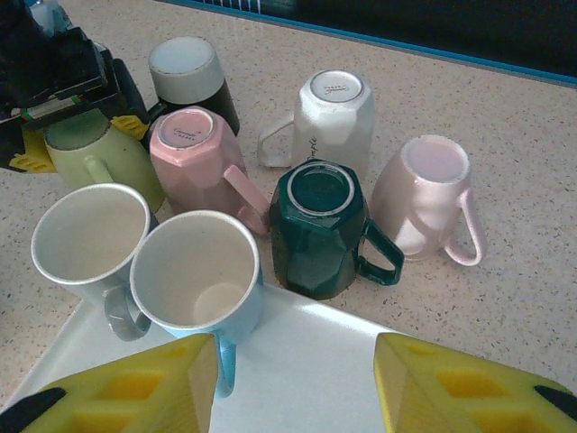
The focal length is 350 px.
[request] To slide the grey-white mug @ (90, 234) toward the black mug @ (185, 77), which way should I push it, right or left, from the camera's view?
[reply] Right.
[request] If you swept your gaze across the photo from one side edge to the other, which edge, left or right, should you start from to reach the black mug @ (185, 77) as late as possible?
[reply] Right.
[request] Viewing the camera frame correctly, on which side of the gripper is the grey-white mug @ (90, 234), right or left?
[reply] Left.
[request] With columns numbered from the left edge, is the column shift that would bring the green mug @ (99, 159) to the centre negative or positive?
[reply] Positive.
